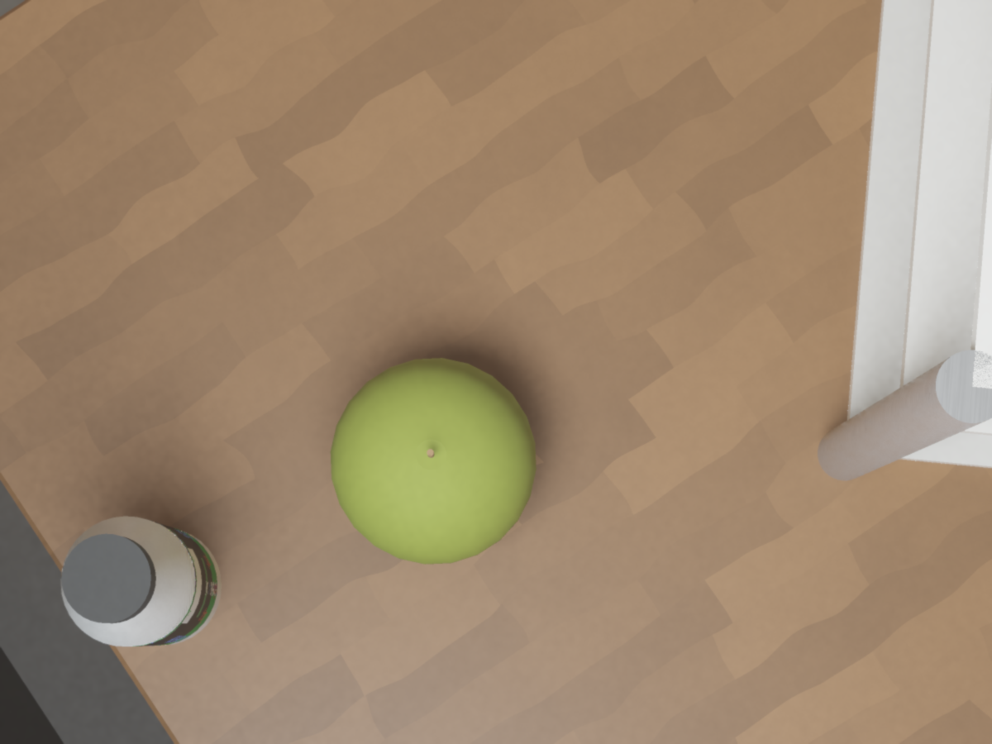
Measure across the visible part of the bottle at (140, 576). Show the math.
True size ~ 4.5 cm
Endpoints: (140, 518), (140, 646)
Size in the image = 646 - 518 = 128 px
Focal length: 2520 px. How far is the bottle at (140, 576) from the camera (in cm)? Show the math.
Depth = focal length * true size / size in the image = 2520 * 4.5 / 128 = 88.6 cm
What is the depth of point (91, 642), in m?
1.661
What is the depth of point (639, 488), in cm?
99.0
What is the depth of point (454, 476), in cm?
92.0
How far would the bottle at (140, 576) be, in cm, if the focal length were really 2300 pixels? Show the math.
Depth = focal length * true size / size in the image = 2300 * 4.5 / 128 = 80.9 cm
